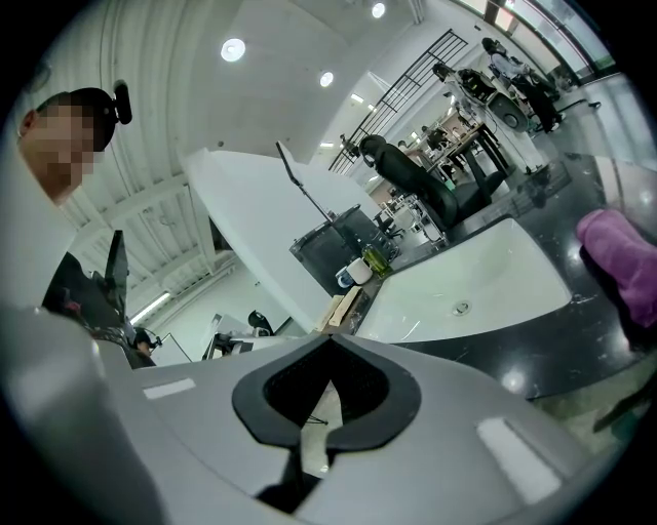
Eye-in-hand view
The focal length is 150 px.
Tell me how far into the scene the surface at (376, 240) sits, measured from the camera. Give it in feet. Answer in JSON. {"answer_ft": 7.0}
Tell me how far into the scene the surface at (333, 327) sits, measured from the camera. Give it in feet. Answer in JSON. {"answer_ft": 1.6}
Tell me how far into the scene the surface at (346, 221) sits, measured from the camera. Give it in feet. Answer in JSON. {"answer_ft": 6.6}
Tell me how far into the scene the surface at (335, 259) sits, measured from the camera. Give it in feet. Answer in JSON. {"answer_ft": 5.0}
Tell me how far into the scene the surface at (201, 230) sits, measured from the camera. Give it in feet. Answer in JSON. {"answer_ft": 6.7}
Tell me how far into the scene the surface at (374, 300) sits, measured from the camera. Give it in feet. Answer in JSON. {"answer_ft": 1.6}
What distance separates the surface at (189, 227) from the camera (feet)? Answer in JSON. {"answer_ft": 6.6}
How far apart, point to point, are the surface at (374, 300) and the surface at (201, 230) (feet)? Answer in JSON. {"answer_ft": 9.1}
